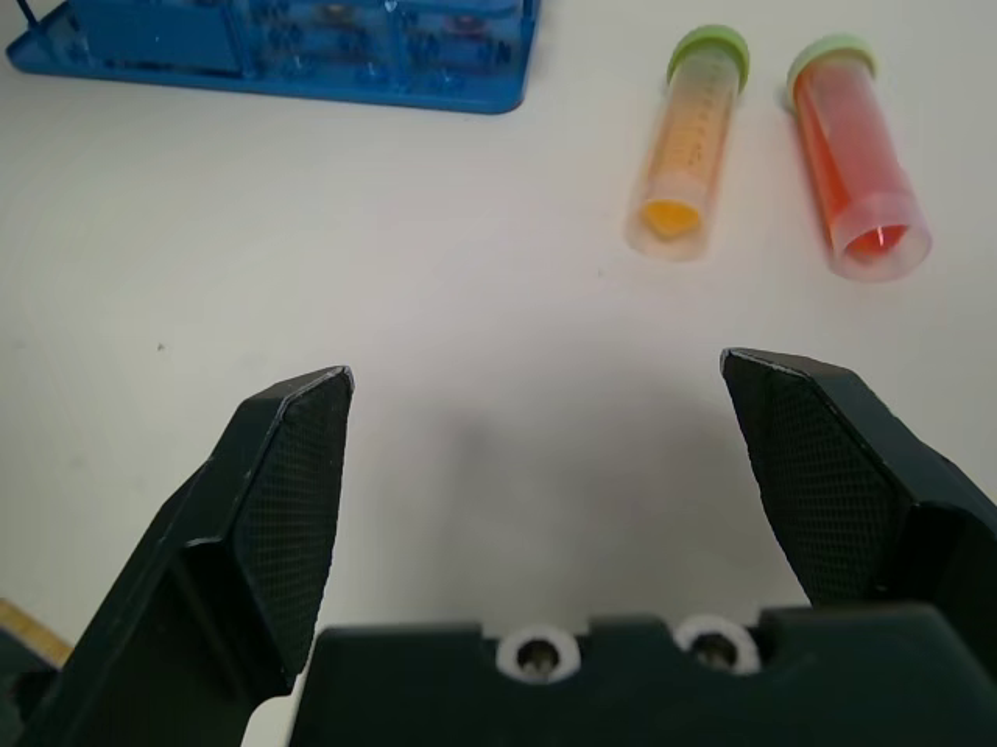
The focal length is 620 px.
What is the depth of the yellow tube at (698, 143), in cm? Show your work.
Actual size ≈ 2.5 cm
Endpoints: (658, 134), (724, 150)
Size in pixels = √((724 - 658)² + (150 - 134)²) = 68 px
Distance from the camera = focal length × actual size / size in pixels = 620 × 2.5 / 68 = 22.8 cm
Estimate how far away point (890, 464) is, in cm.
6.3
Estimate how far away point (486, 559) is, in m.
0.15
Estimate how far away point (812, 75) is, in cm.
23.3
